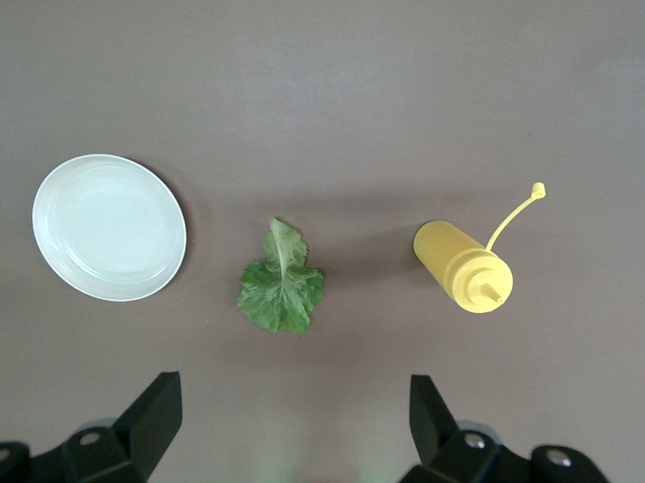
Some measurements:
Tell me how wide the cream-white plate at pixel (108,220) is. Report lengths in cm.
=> I'd put it at 20.1 centimeters.
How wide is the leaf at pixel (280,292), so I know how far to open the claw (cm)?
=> That'd be about 11.0 centimeters.
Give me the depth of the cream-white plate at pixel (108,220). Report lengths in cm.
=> 52.5 centimeters.
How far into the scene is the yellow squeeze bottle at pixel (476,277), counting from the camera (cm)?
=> About 37.5 centimeters from the camera.
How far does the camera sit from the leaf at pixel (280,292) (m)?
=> Close to 0.537 meters.
